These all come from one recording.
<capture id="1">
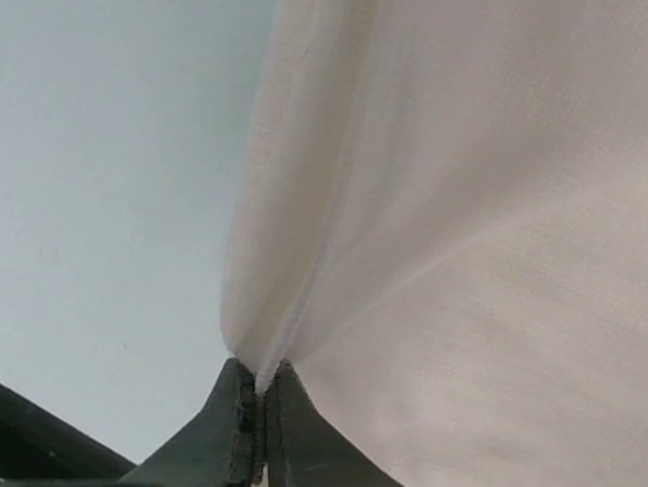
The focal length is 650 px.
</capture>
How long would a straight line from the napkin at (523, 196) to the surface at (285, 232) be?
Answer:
They're about 6.1 centimetres apart.
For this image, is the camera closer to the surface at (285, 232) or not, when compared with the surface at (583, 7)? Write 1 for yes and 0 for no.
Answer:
0
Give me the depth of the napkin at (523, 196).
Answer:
It's about 16.7 centimetres away.
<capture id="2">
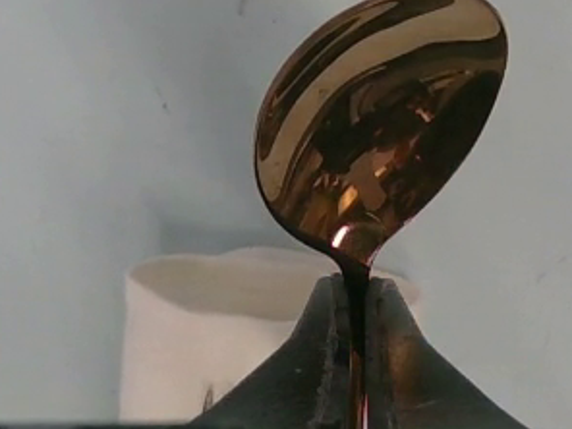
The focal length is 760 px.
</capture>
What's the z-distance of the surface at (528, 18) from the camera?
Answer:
22.8 centimetres or so.
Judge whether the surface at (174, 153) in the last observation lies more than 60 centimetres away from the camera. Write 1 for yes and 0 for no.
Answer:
0
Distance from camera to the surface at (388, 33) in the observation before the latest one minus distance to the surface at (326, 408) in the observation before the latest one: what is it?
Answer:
-3.9 centimetres.
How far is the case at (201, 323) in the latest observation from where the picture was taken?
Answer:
Somewhere near 22.5 centimetres.
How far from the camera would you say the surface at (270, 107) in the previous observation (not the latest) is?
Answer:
16.9 centimetres or so.
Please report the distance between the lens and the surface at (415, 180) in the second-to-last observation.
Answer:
The camera is 16.5 centimetres from the surface at (415, 180) in the second-to-last observation.
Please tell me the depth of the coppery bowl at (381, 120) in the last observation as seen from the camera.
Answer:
Approximately 12.6 centimetres.
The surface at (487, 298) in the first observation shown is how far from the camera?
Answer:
I'd estimate 17.9 centimetres.
